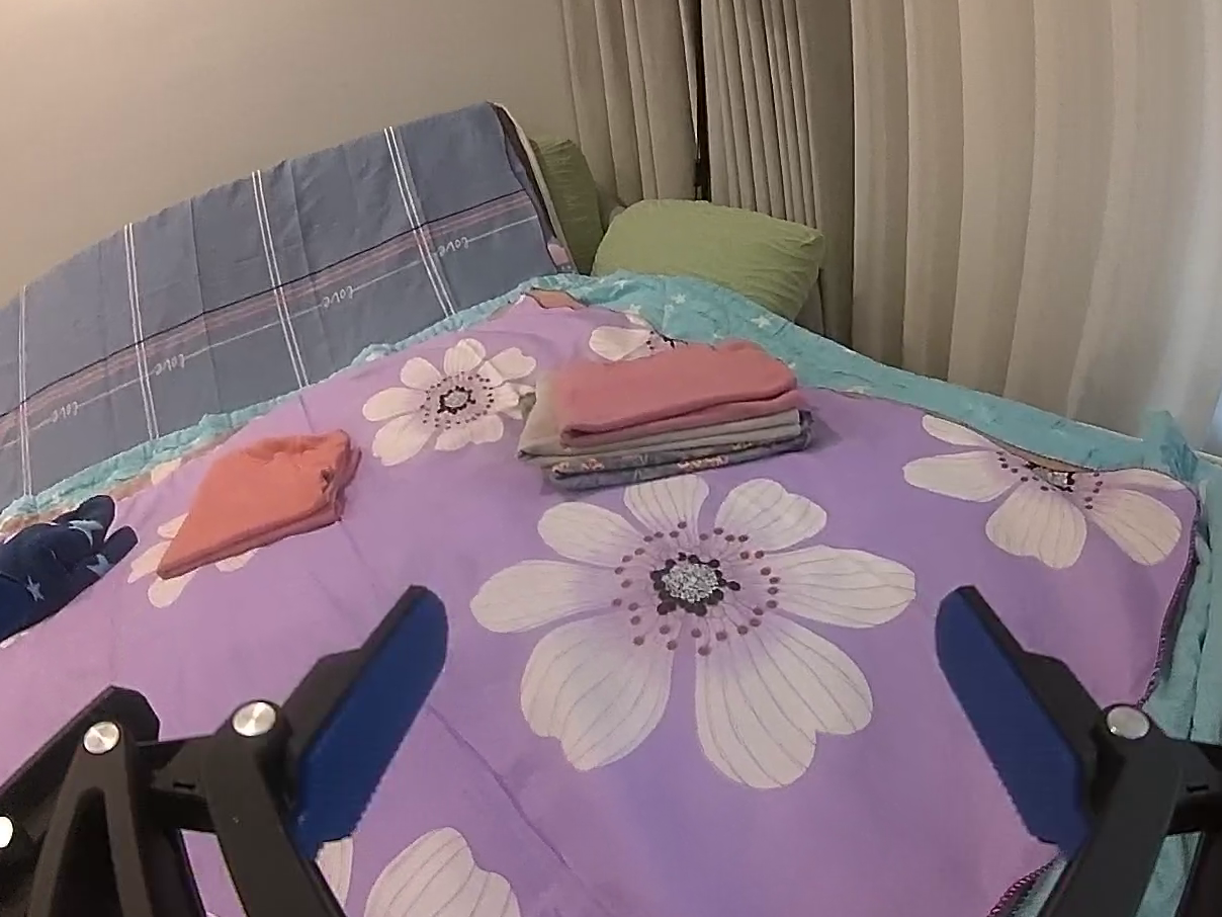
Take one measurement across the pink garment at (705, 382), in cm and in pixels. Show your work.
Actual span ≈ 20.3 cm
Endpoints: (555, 404), (791, 370)
Span in pixels = √((791 - 555)² + (404 - 370)²) = 238 px
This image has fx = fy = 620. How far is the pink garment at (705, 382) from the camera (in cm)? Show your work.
Distance from the camera = focal length · actual span / span in pixels = 620 · 20.3 / 238 = 52.9 cm
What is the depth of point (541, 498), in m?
0.451
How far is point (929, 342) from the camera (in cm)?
99.7
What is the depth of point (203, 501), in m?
0.513
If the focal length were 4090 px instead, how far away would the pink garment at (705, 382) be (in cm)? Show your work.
Distance from the camera = focal length · actual span / span in pixels = 4090 · 20.3 / 238 = 348.9 cm
